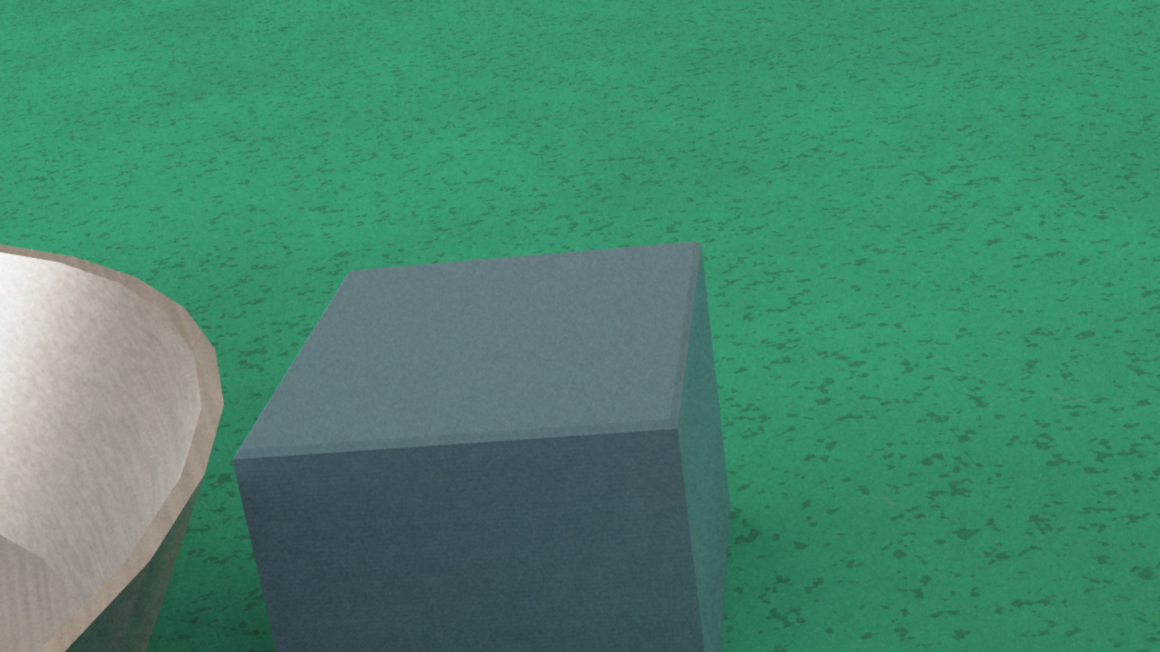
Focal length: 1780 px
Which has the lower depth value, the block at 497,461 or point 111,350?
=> block at 497,461
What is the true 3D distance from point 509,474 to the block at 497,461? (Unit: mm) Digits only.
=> 2
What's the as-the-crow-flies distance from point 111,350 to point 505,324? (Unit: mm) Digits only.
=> 77
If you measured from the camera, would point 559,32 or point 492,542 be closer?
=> point 492,542
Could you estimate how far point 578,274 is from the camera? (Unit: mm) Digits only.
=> 263
